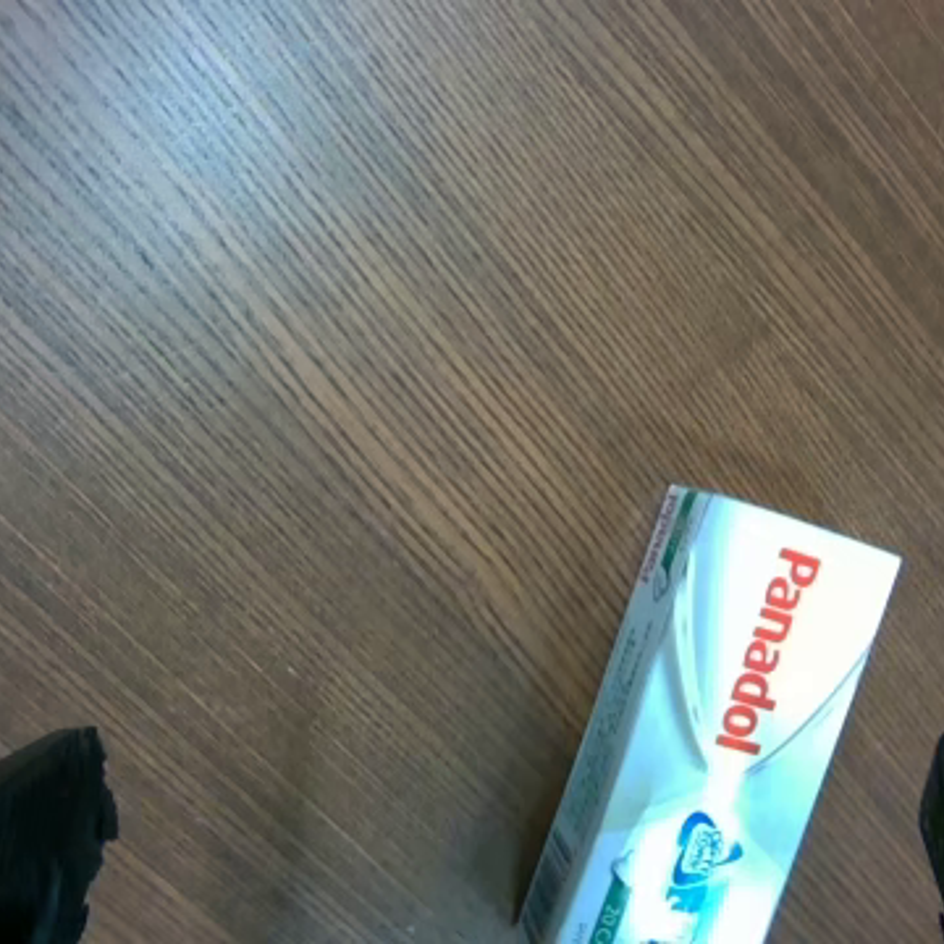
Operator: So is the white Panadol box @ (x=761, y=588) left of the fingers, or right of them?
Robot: The answer is right.
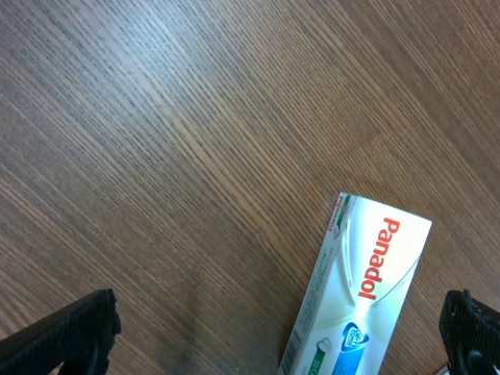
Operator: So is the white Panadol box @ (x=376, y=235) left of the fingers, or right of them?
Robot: The answer is right.
